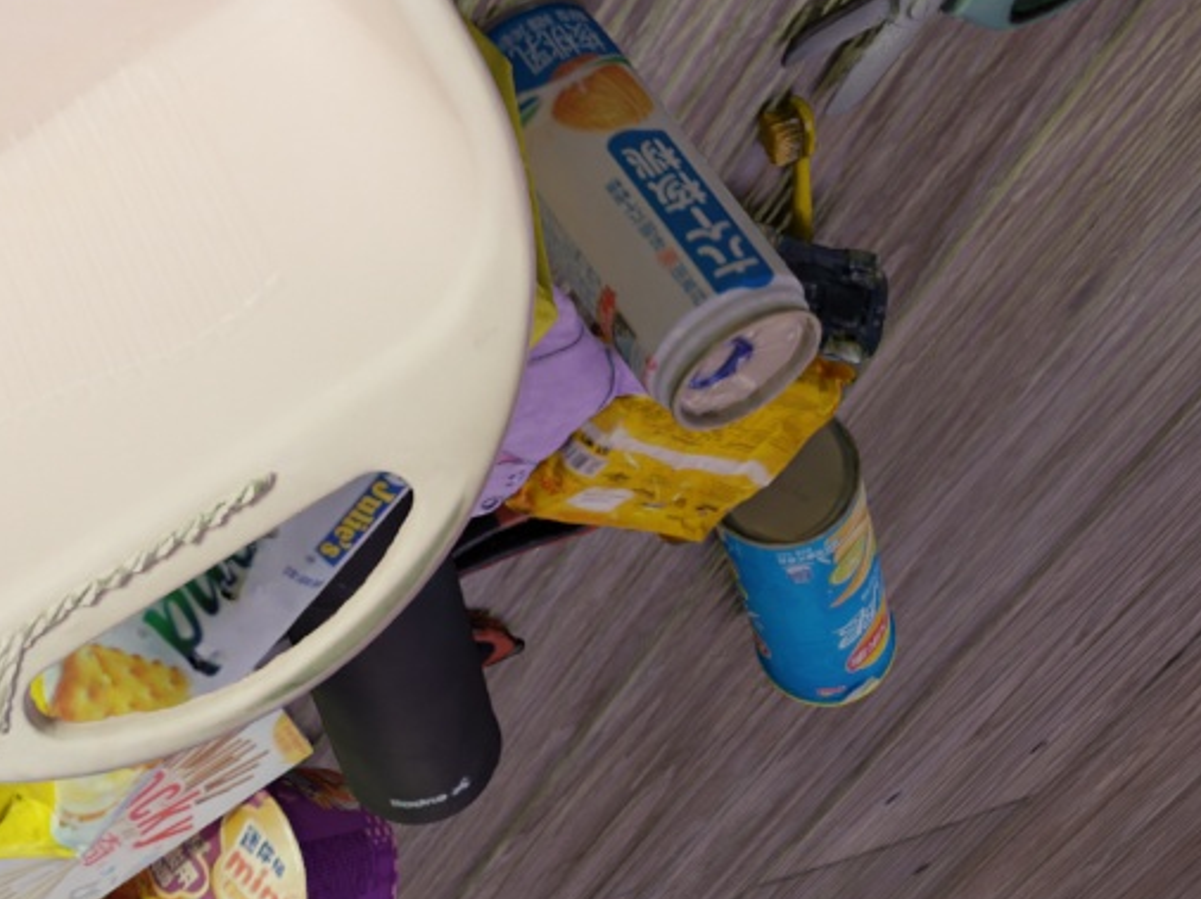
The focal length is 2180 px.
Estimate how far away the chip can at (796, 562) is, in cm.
100.6
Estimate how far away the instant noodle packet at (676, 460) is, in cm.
85.4
